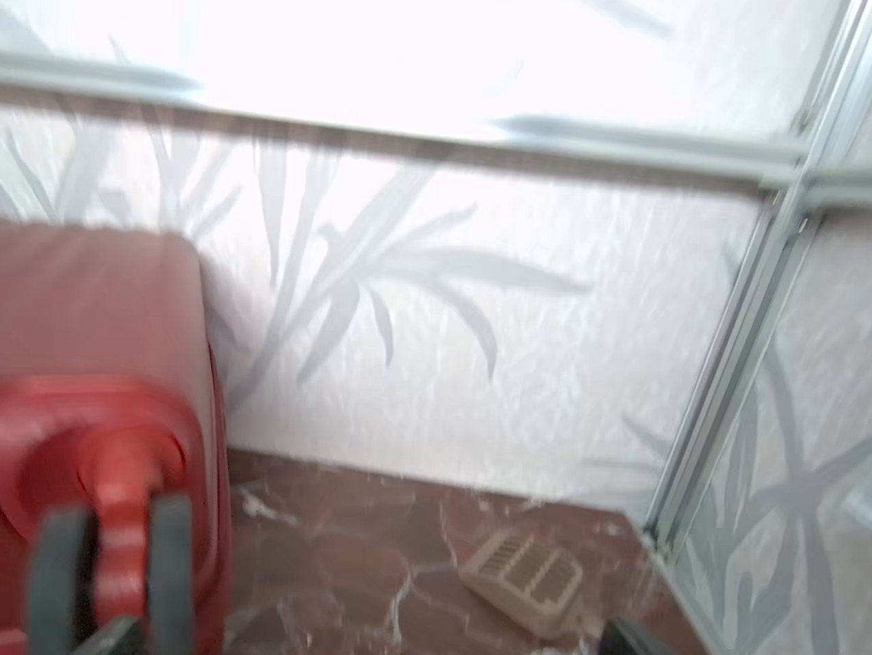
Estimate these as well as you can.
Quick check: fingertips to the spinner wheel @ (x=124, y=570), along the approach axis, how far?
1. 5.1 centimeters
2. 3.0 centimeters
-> 1
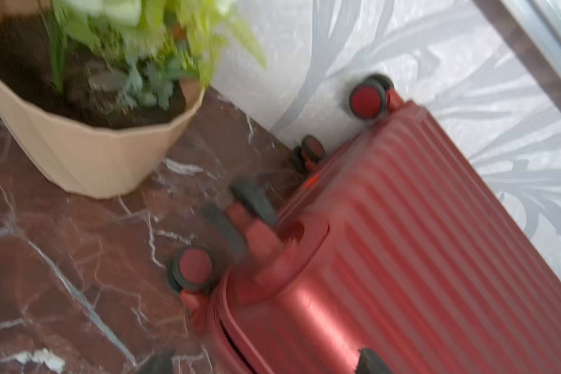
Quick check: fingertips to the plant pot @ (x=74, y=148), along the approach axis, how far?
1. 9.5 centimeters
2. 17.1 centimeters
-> 2
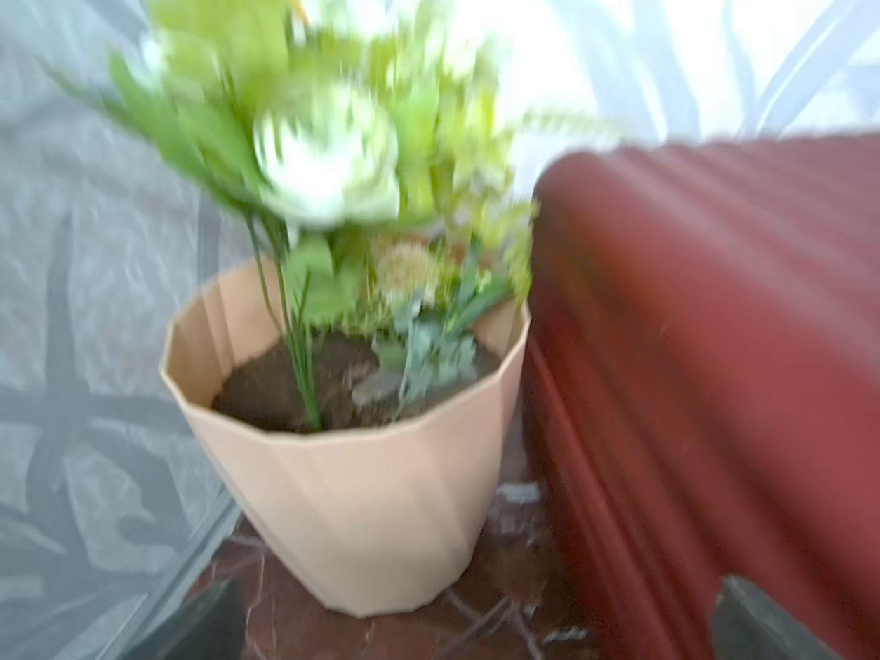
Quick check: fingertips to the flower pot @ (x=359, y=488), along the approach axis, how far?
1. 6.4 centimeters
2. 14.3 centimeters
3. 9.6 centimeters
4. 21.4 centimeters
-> 3
